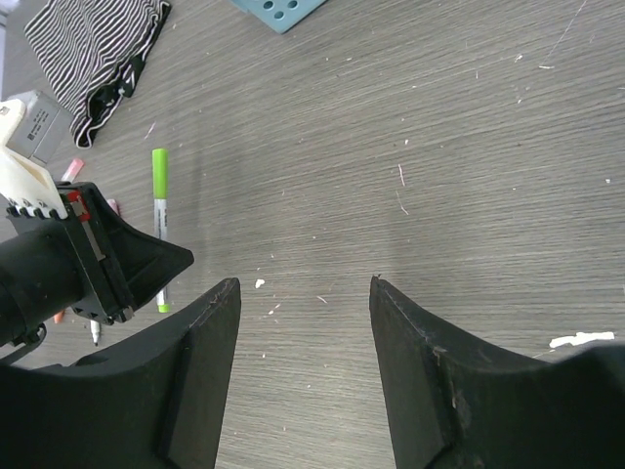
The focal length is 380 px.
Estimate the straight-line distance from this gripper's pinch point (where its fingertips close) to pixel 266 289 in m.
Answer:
0.19

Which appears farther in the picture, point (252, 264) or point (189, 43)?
point (189, 43)

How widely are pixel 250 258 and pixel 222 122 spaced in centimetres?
14.2

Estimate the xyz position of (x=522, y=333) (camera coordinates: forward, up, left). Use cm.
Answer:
(23.2, -5.8, -13.2)

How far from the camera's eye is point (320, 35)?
33.0cm

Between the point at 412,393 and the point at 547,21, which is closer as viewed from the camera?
the point at 412,393

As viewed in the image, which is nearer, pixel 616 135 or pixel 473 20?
pixel 616 135

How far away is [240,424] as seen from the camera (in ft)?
1.11

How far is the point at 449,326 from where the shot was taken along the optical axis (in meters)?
0.10

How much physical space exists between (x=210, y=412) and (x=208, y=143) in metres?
0.33

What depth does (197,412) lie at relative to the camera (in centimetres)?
9.3

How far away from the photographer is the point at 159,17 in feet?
1.45

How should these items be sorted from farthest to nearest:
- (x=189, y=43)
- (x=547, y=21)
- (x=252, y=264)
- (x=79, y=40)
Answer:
(x=79, y=40)
(x=189, y=43)
(x=252, y=264)
(x=547, y=21)

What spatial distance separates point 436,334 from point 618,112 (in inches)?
8.56

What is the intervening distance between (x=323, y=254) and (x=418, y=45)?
6.81 inches

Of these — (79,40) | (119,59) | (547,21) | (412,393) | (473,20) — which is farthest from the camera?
(79,40)

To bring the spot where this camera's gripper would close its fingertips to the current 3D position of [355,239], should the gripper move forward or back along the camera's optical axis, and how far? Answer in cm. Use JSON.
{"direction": "forward", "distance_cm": 14.6}

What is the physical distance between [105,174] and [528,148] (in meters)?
0.47

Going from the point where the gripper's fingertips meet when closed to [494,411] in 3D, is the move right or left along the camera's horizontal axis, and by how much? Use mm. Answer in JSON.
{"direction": "right", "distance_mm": 28}

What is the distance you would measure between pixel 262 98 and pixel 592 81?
253mm

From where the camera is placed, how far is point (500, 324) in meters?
0.24

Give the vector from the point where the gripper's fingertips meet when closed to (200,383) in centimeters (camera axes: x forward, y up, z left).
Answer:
(-5.3, -1.8, 2.5)

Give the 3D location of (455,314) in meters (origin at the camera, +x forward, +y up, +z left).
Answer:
(0.254, -0.050, -0.098)

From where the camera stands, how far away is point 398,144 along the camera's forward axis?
0.28 meters

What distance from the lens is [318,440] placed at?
29.7 centimetres

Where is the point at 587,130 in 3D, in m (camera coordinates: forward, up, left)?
(0.224, 0.064, -0.165)

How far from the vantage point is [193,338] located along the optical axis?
3.57 inches
